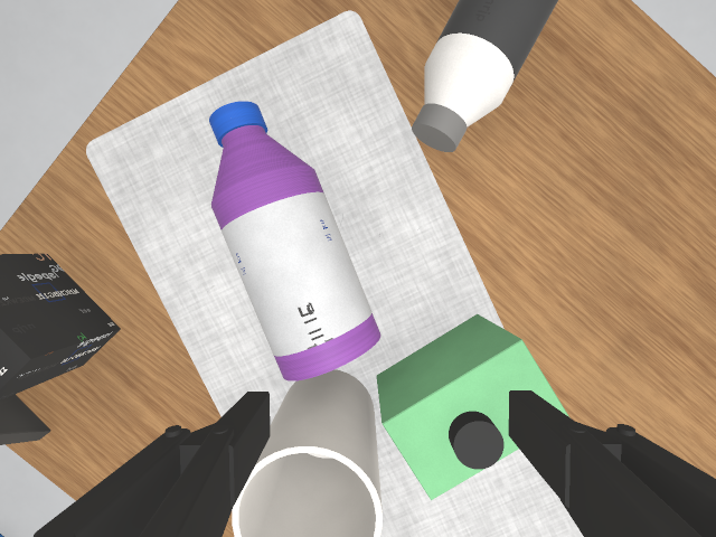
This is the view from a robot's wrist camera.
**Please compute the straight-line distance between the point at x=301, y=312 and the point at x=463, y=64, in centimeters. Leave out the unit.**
15.7

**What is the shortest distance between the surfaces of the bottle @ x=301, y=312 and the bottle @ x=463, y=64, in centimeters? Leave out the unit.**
6.4

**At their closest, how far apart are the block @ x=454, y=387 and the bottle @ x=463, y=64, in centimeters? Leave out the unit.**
10.8

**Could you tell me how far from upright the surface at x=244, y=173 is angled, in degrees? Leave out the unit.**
59

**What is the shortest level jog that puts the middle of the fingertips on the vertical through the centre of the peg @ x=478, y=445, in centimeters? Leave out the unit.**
5.2

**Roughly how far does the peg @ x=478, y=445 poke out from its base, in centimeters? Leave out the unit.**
1.0

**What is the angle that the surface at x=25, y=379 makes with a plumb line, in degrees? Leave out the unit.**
0

